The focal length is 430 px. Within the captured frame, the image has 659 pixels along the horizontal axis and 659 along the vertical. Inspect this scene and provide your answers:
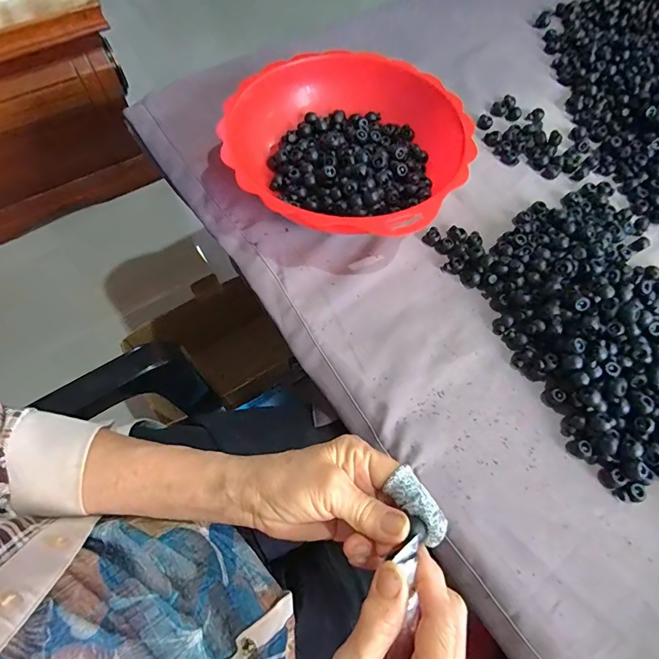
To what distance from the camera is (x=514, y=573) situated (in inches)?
12.26

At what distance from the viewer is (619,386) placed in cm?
34.9

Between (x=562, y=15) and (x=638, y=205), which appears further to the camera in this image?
(x=562, y=15)

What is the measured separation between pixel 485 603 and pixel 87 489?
29.3cm

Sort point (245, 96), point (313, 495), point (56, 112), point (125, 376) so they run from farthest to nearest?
point (56, 112), point (245, 96), point (125, 376), point (313, 495)

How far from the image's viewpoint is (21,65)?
2.731 ft

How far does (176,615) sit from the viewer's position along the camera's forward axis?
0.255 m

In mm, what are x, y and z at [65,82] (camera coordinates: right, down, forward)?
(-555, -520, 896)

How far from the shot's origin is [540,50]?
24.32 inches

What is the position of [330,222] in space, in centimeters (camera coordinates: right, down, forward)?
(0.1, -9.2, 36.7)

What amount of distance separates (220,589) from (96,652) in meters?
0.088

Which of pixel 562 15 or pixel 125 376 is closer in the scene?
pixel 125 376

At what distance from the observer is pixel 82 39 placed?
851 mm

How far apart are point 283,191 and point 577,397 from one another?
1.102ft

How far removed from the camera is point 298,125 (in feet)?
1.593

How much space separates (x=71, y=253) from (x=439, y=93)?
108.6 centimetres

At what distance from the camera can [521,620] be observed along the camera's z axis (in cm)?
29.9

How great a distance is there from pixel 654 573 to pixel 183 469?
35.2 cm

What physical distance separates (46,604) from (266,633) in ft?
0.484

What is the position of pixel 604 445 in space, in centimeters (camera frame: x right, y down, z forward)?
(22.0, 9.3, 34.1)

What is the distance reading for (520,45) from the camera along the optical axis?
0.624 meters

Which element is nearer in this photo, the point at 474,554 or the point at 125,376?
the point at 474,554

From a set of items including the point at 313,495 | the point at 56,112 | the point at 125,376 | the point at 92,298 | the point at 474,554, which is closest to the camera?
the point at 313,495
